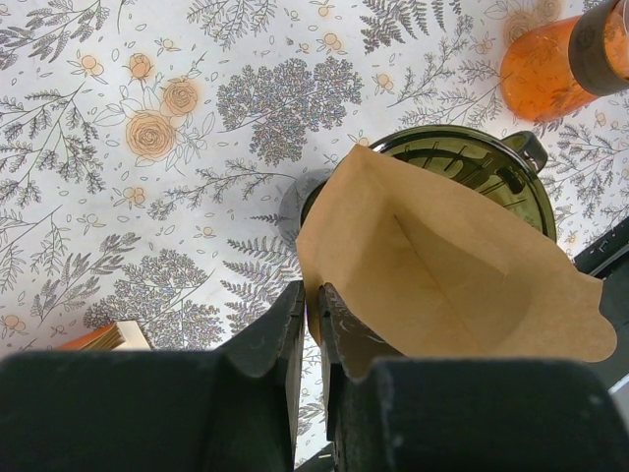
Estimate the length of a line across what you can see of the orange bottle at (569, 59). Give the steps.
Physical size ≈ 7.4 cm
Edges: (556, 23), (587, 104)
Apparent size = √((587 − 556)² + (104 − 23)²) = 87 px
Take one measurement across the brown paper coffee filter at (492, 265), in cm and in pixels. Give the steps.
Physical size ≈ 11.2 cm
Edges: (298, 239), (599, 280)
Apparent size = √((599 − 298)² + (280 − 239)²) = 304 px
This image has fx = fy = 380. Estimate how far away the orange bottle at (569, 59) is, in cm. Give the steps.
Distance = focal length × physical size / apparent size = 380 × 7.4 / 87 = 32.3 cm
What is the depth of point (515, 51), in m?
0.365
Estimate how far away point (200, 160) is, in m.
0.330
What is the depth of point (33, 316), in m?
0.316
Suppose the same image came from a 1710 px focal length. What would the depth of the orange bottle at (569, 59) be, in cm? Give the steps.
Distance = focal length × physical size / apparent size = 1710 × 7.4 / 87 = 145.4 cm
